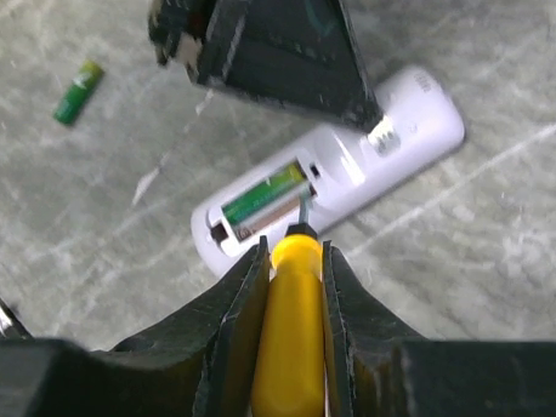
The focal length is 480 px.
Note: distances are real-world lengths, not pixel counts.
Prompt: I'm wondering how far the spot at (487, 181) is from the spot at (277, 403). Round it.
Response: About 0.16 m.

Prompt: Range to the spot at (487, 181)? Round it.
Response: About 0.21 m.

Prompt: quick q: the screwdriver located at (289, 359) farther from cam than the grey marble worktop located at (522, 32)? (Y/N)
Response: N.

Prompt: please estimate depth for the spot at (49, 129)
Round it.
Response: About 0.32 m.

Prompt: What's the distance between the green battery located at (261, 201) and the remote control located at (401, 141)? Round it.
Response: About 0.07 m.

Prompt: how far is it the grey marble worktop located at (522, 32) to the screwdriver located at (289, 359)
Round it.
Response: About 0.20 m.

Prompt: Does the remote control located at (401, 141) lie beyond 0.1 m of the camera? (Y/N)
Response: Y.

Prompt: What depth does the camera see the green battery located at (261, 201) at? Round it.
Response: About 0.23 m.

